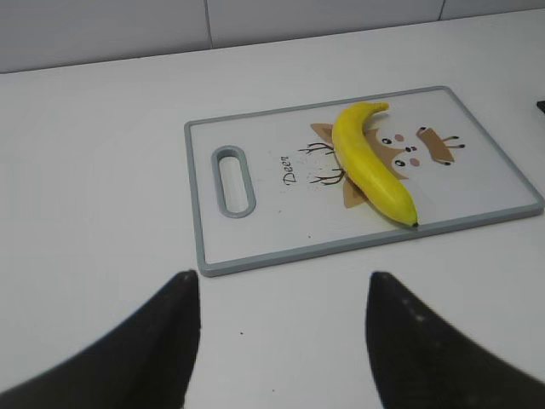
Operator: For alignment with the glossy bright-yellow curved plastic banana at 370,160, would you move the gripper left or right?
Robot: right
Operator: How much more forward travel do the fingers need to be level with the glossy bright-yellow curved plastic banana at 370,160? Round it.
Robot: ~32 cm
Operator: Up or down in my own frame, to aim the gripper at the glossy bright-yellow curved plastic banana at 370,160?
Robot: down
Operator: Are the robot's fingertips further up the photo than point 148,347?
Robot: yes
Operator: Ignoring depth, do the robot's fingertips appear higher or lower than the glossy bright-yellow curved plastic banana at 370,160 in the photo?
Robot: lower
